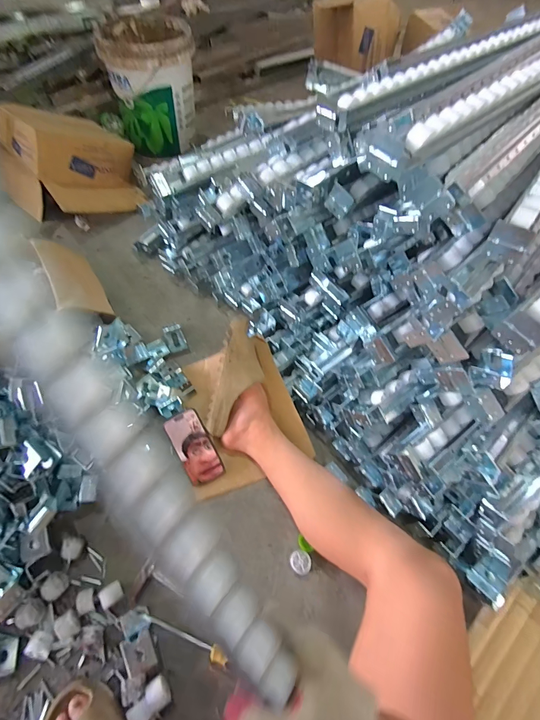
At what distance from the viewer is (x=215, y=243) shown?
942mm

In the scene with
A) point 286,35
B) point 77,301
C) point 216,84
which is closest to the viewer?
point 77,301

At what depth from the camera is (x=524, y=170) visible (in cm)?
62.1

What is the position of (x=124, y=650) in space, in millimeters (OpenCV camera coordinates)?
(-236, 468, 544)

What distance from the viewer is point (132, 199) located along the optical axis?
3.977 ft

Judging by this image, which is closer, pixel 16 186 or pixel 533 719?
pixel 533 719

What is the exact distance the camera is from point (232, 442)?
69.9 centimetres

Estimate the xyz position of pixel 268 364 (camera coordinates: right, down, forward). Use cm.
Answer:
(-0.6, 1.0, 74.6)

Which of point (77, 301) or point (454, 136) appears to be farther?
point (77, 301)

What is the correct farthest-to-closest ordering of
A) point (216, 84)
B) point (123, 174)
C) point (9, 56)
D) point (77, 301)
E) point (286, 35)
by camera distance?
1. point (286, 35)
2. point (216, 84)
3. point (9, 56)
4. point (123, 174)
5. point (77, 301)

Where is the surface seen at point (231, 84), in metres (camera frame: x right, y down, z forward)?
(-0.204, -1.431, 1.718)

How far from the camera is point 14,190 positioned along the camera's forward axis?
1.062m

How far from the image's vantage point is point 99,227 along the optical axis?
3.506 ft

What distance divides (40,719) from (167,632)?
0.202m

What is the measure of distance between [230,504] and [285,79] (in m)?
1.992

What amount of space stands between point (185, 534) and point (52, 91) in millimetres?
1779

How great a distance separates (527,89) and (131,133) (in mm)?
1181

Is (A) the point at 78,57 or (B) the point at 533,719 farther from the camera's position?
(A) the point at 78,57

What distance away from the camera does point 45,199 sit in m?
1.028

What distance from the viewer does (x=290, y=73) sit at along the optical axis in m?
1.678

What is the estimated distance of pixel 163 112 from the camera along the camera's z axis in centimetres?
111.1

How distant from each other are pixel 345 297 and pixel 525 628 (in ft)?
2.137

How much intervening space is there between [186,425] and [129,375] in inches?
7.74
